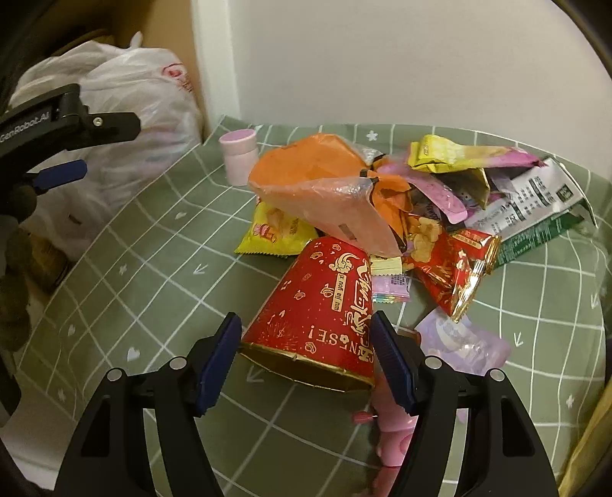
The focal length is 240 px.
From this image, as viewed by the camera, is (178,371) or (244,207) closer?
(178,371)

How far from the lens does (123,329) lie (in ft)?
0.522

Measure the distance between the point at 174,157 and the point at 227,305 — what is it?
0.680 ft

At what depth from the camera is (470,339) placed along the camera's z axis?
0.465 ft

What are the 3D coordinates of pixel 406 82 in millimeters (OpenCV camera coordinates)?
(112, -195, 194)

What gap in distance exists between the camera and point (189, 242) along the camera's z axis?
23.1cm

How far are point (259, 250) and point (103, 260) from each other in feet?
0.688

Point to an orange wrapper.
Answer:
(318,187)

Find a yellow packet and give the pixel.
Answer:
(271, 233)

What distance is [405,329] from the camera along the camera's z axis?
0.520 feet

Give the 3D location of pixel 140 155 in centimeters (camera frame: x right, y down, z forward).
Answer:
(-19.8, -12.0, 21.2)

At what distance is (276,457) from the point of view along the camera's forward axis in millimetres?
104

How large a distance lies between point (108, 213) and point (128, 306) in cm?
13.1

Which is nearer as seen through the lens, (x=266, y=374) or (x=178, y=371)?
(x=178, y=371)

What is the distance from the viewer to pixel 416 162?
167mm

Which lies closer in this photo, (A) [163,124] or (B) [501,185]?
(B) [501,185]

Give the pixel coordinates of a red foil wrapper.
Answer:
[458,267]

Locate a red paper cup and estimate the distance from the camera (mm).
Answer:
(321, 309), 111 mm

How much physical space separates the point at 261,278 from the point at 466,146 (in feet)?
0.700

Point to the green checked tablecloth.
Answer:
(153, 275)

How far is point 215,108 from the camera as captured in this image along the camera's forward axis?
0.293 meters

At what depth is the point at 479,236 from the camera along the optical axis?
136 mm
